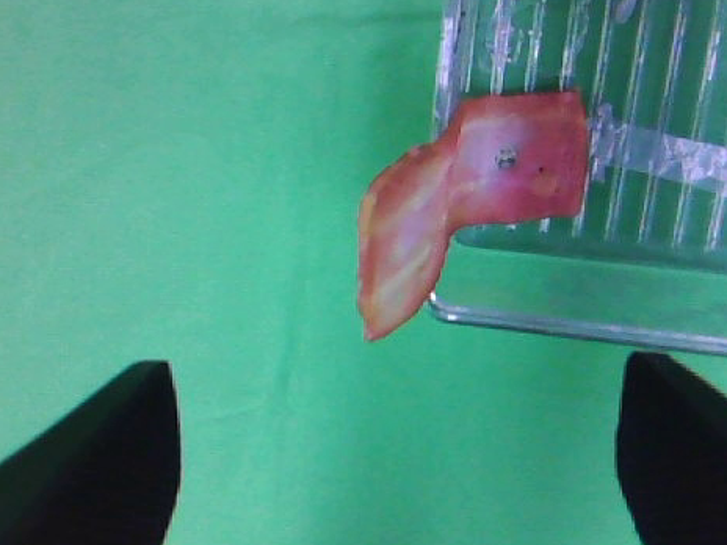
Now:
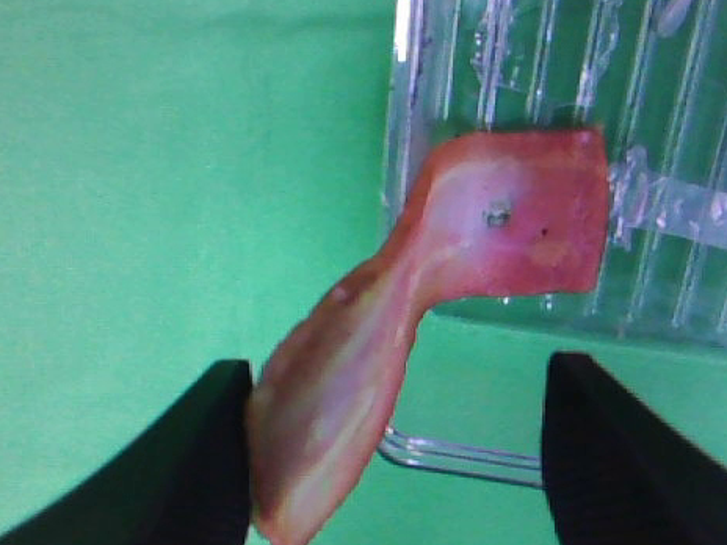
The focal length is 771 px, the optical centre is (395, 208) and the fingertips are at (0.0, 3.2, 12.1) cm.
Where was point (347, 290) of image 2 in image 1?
[419, 152]
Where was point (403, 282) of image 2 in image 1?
[446, 185]
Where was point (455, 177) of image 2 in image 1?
[476, 128]
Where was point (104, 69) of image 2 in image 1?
[217, 57]
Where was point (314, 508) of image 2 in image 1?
[392, 310]
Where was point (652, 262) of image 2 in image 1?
[620, 193]
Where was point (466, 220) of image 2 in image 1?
[483, 163]
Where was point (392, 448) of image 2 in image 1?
[437, 310]
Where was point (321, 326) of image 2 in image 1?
[400, 174]
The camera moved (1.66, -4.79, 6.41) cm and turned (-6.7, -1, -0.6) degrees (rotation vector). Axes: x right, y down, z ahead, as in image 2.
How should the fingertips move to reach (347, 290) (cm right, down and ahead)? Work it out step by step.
Same point in image 1: (419, 152)
Lens distortion: small
With the camera's turn undone = (419, 152) rotated by (6.7, 1, 0.6) degrees = (434, 60)
Disparity in y = 60 − 290 = -230 px
Pixels from centre = 60 − 208 = -148 px
Depth = (focal length × move down − pixels from centre × move ahead) / disparity = (771 × (-4.79) − (-148) × 6.41) / (-230) = (-3693.09 − (-948.68)) / (-230) = -2744.41 / (-230) = 11.9 cm
Right of the camera = (x − centre x) × depth / focal length = (347 − 395) × 11.9 / 771 = -0.7 cm
Down from the camera = (y − centre y) × depth / focal length = (290 − 208) × 11.9 / 771 = 1.3 cm
From the fingertips = (right, down, depth) − fingertips = (-0.7, 1.3, 11.9) − (0.0, 3.2, 12.1) = (-0.7, -1.9, -0.2) cm
Would closing now pinch that exact spot? no
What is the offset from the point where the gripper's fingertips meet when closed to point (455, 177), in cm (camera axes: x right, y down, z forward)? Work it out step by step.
Same point in image 1: (476, 128)
Lens distortion: small
With the camera's turn undone = (476, 128) rotated by (6.7, 1, 0.6) degrees = (493, 36)
Disparity in y = 36 − 177 = -141 px
Pixels from centre = 36 − 208 = -172 px
Depth = (focal length × move down − pixels from centre × move ahead) / disparity = (771 × (-4.79) − (-172) × 6.41) / (-141) = (-3693.09 − (-1102.52)) / (-141) = -2590.57 / (-141) = 18.4 cm
Right of the camera = (x − centre x) × depth / focal length = (455 − 395) × 18.4 / 771 = 1.4 cm
Down from the camera = (y − centre y) × depth / focal length = (177 − 208) × 18.4 / 771 = -0.7 cm
From the fingertips = (right, down, depth) − fingertips = (1.4, -0.7, 18.4) − (0.0, 3.2, 12.1) = (1.4, -3.9, 6.3) cm
Would closing now pinch that exact spot? no
